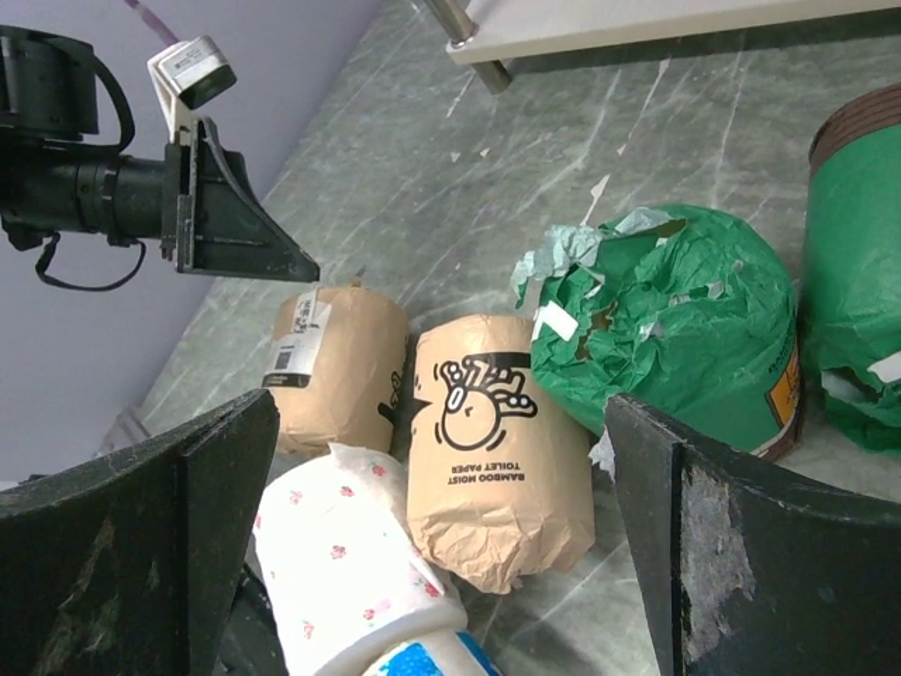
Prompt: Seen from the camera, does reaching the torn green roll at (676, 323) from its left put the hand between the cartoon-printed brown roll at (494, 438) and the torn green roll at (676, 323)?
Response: Yes.

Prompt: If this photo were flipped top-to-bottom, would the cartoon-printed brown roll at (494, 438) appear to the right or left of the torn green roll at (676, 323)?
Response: Left.

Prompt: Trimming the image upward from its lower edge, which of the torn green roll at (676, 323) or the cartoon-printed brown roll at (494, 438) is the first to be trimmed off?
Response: The cartoon-printed brown roll.

